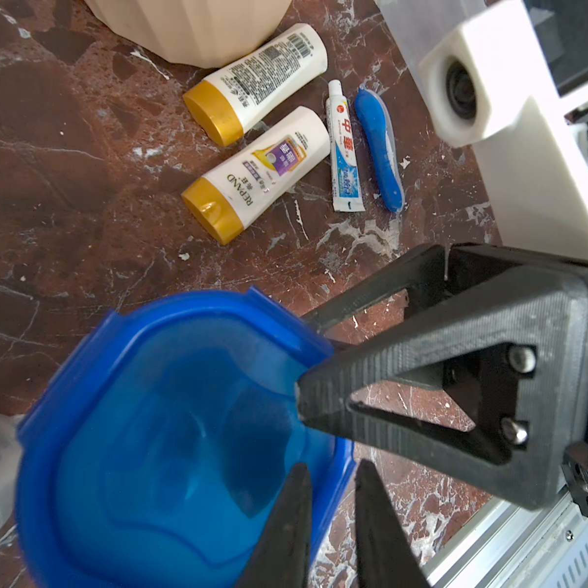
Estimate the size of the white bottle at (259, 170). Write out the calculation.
True span ≈ 12.0 cm
Edges: (200, 222), (320, 119)
Span in pixels = √((320 - 200)² + (222 - 119)²) = 158 px
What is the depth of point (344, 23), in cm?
31.5
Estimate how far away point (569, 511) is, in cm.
35.2
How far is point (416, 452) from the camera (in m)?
0.10
